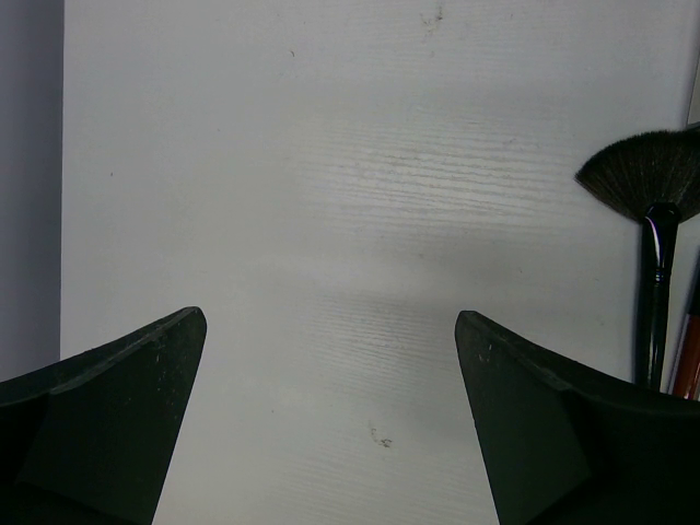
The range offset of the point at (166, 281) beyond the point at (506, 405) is 22 centimeters.
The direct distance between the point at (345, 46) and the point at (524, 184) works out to 14 centimeters.
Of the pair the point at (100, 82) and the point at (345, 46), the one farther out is the point at (100, 82).
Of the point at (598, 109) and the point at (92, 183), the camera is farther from the point at (92, 183).
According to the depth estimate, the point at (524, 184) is 25 centimeters from the camera.
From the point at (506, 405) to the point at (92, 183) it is 35 centimeters.
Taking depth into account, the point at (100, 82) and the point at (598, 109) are 34 centimeters apart.
